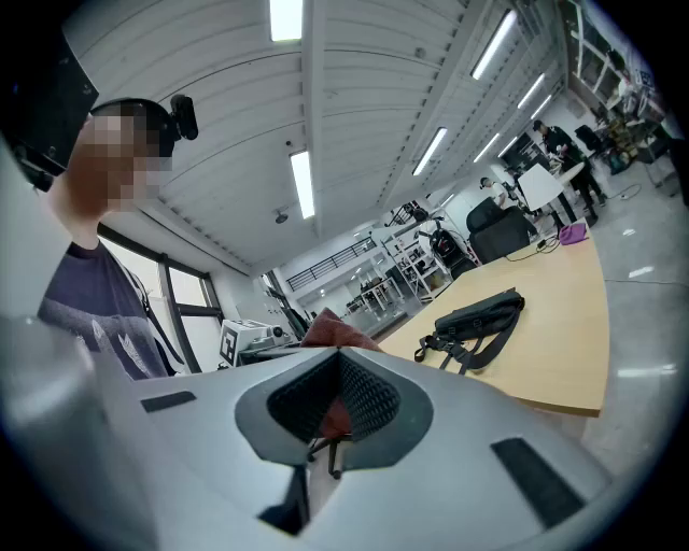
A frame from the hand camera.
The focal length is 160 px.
Prompt: I'm trying to tell which is farther from the camera, the backpack @ [481, 315] or the surface at [411, 126].
a. the surface at [411, 126]
b. the backpack @ [481, 315]
Response: a. the surface at [411, 126]

Prompt: camera to the surface at [484, 242] distance pls
a. 1.04 m
b. 1.54 m
Response: a. 1.04 m

Prompt: Between the surface at [242, 253] and the backpack @ [481, 315], how far is it?
a. 3.82 m
b. 2.04 m
Response: a. 3.82 m

Prompt: Report the point-to-point distance between the surface at [347, 170] and the surface at [363, 277].
a. 2.75 m
b. 1.68 m
Response: a. 2.75 m

Prompt: The surface at [363, 277]: how much farther than the surface at [347, 170]?
a. 0.70 m
b. 3.06 m
c. 1.14 m
d. 1.87 m
Response: d. 1.87 m

Prompt: Please determine how far apart the surface at [411, 126] and the surface at [482, 321] are.
a. 3.30 m
b. 1.86 m
Response: a. 3.30 m

Prompt: What's the depth to the surface at [427, 149]?
a. 2.44 m
b. 0.80 m
c. 1.40 m
d. 4.27 m
Response: a. 2.44 m

